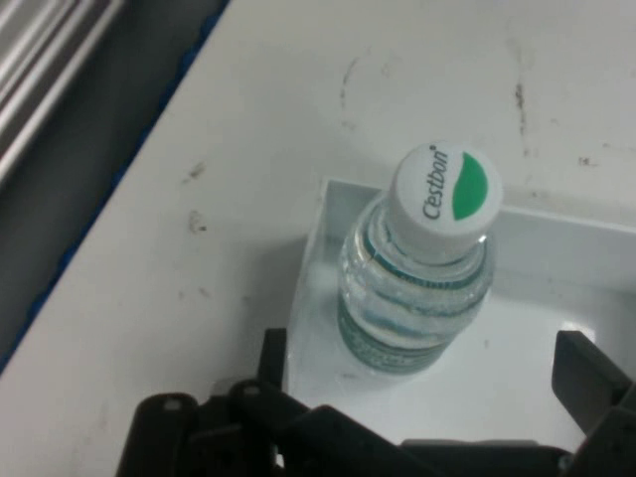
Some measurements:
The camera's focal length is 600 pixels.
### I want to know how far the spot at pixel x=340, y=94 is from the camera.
42.5 centimetres.

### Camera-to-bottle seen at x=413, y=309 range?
24.4 centimetres.

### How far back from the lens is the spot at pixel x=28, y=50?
40.8 centimetres.

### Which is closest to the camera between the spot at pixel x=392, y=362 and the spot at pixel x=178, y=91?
The spot at pixel x=392, y=362.

